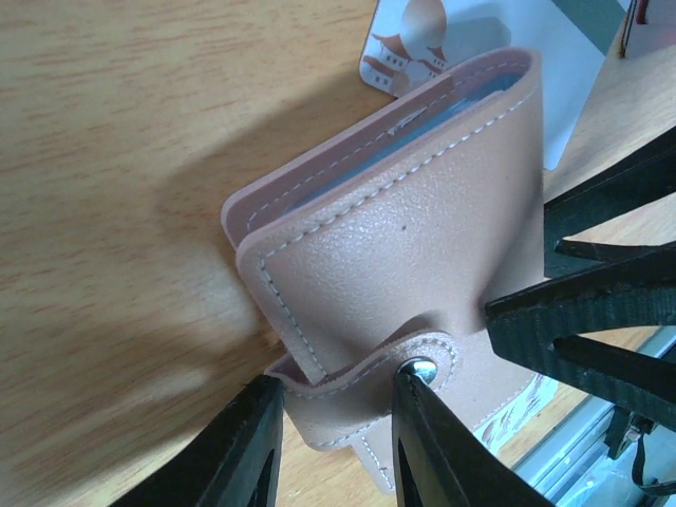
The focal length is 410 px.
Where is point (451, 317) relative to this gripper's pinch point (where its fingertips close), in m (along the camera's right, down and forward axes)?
(0.027, -0.018, 0.001)

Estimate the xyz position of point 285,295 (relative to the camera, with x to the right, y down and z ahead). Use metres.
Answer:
(-0.008, 0.008, 0.071)

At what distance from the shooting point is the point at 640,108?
0.492 ft

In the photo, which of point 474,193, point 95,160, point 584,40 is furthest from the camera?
point 584,40

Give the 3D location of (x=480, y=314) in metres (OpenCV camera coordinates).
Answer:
(0.036, 0.016, 0.103)

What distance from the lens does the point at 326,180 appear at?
0.256 feet

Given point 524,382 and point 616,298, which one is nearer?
point 616,298

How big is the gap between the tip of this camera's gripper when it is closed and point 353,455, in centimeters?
4.9

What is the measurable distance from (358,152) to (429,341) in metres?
0.043

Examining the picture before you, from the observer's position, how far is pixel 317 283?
73 millimetres

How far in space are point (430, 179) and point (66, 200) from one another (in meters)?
0.060

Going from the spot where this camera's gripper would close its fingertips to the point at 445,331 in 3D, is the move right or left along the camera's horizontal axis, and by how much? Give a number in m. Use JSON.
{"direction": "right", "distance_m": 0.025}

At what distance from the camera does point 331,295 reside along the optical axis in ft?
0.247

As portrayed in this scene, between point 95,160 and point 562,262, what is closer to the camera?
point 95,160

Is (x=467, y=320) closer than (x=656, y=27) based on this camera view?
Yes

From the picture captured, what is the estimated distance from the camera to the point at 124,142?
62 millimetres

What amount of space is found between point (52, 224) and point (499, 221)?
0.083 metres

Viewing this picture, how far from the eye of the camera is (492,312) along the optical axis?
0.329ft

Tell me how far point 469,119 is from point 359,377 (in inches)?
2.17

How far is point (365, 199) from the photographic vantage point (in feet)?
0.232

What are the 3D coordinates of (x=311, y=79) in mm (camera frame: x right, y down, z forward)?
(-4, -31, 74)

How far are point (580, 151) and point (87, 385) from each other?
0.153 meters

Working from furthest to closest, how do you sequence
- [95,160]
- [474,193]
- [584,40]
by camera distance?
[584,40] → [474,193] → [95,160]

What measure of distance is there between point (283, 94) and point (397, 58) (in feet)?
0.085

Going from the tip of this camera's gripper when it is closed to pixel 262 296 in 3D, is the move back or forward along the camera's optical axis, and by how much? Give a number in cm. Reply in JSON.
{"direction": "back", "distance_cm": 2.5}

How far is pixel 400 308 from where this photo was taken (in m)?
0.086

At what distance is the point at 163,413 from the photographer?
8.5cm
